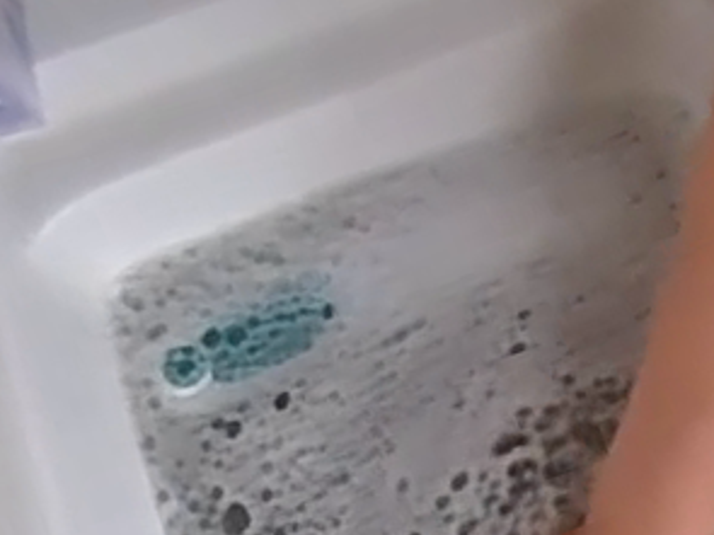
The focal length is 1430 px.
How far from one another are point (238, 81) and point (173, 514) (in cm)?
16.1

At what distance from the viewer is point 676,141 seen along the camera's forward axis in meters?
0.544

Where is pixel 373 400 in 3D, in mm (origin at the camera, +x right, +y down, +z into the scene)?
(6, 50, 545)

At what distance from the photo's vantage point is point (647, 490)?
1.545 feet

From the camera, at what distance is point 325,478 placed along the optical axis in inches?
21.29

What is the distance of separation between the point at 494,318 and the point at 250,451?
4.10 inches

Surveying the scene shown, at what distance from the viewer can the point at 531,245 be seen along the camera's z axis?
54.5cm

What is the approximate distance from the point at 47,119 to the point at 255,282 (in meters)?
0.094

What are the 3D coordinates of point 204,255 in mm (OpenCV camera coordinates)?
(-57, -4, 574)

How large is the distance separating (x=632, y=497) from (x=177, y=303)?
7.79 inches

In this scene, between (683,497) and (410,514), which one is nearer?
(683,497)

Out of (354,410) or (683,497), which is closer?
(683,497)

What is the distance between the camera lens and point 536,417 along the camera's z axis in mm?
529

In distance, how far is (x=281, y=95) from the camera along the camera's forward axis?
53.2 centimetres

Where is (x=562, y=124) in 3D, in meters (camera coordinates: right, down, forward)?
(0.080, -0.056, 0.561)

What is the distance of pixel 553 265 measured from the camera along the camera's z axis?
0.543 metres

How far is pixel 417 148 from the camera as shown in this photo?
56.0 cm

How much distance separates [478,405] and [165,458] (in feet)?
0.391

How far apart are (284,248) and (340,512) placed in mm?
105

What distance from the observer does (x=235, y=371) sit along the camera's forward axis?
22.11 inches
